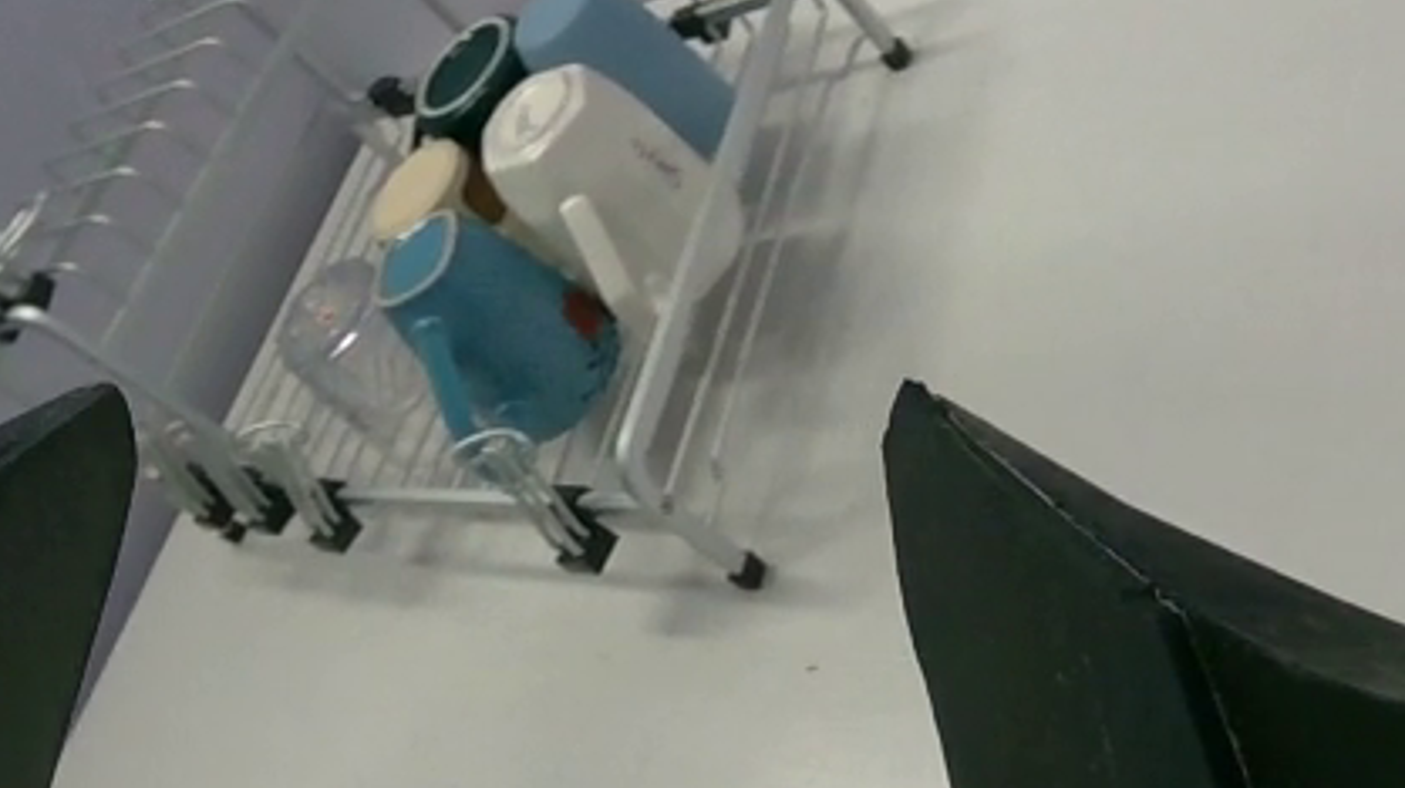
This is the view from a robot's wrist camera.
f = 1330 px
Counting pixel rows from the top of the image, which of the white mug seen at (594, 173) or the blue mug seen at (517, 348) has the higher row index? the blue mug
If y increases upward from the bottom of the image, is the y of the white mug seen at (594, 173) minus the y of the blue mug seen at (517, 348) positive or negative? positive
